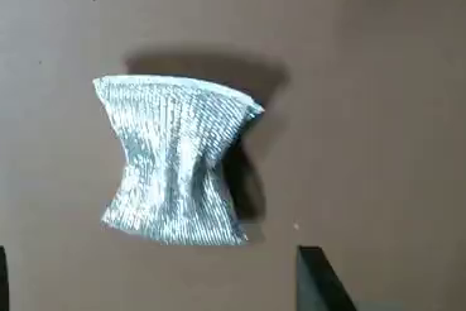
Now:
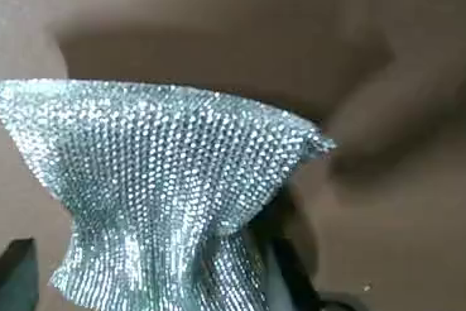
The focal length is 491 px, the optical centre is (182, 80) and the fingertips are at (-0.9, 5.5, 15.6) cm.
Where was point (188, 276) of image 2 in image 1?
[189, 192]
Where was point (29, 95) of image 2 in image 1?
[116, 83]
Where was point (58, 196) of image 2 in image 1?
[123, 140]
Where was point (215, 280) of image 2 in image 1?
[204, 196]
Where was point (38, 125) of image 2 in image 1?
[118, 99]
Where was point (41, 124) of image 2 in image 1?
[119, 98]
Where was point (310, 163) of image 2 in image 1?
[252, 122]
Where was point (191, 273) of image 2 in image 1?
[190, 190]
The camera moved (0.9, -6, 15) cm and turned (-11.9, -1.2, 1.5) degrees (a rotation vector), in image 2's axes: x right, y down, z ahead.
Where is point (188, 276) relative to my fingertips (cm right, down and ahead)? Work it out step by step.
Match in image 1: (189, 192)
Lens distortion: small
Corrected for the turn = (189, 192) rotated by (11.9, 1.2, -1.5) degrees = (201, 88)
Shift in y = 88 − 276 = -188 px
Pixels from centre = 88 − 80 = 8 px
Depth = (focal length × move down − pixels from centre × move ahead) ÷ shift = (491 × (-6) − 8 × 15) ÷ (-188) = (-2946 − 120) ÷ (-188) = -3066 ÷ (-188) = 16.3 cm
Right of the camera = (x − centre x) × depth ÷ focal length = (188 − 182) × 16.3 ÷ 491 = 0.2 cm
Down from the camera = (y − centre y) × depth ÷ focal length = (276 − 80) × 16.3 ÷ 491 = 6.5 cm
Offset = (right, down, depth) − fingertips = (0.2, 6.5, 16.3) − (-0.9, 5.5, 15.6) = (1.1, 1.0, 0.7) cm
Between the fingers? maybe
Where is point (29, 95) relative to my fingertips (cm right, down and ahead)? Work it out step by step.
Match in image 1: (116, 83)
Lens distortion: small
Corrected for the turn = (116, 83) rotated by (11.9, 1.2, -1.5) degrees = (124, -19)
Shift in y = -19 − 95 = -114 px
Pixels from centre = -19 − 80 = -99 px
Depth = (focal length × move down − pixels from centre × move ahead) ÷ shift = (491 × (-6) − (-99) × 15) ÷ (-114) = (-2946 − (-1485)) ÷ (-114) = -1461 ÷ (-114) = 12.8 cm
Right of the camera = (x − centre x) × depth ÷ focal length = (29 − 182) × 12.8 ÷ 491 = -4.0 cm
Down from the camera = (y − centre y) × depth ÷ focal length = (95 − 80) × 12.8 ÷ 491 = 0.4 cm
Offset = (right, down, depth) − fingertips = (-4.0, 0.4, 12.8) − (-0.9, 5.5, 15.6) = (-3.1, -5.1, -2.8) cm
Between the fingers? no
